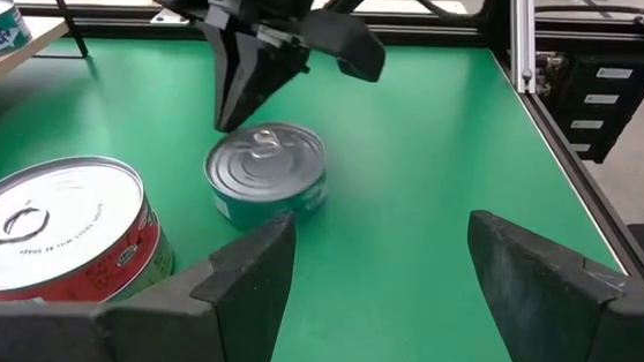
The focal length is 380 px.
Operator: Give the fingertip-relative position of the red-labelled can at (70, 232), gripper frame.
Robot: Left: 14.6 cm, down: 3.9 cm, forward: 6.0 cm.
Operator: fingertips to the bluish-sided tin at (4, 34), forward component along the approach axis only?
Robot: 26.2 cm.
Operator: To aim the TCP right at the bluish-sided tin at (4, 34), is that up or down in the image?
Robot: Up.
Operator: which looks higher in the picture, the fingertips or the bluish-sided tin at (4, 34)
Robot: The bluish-sided tin at (4, 34).
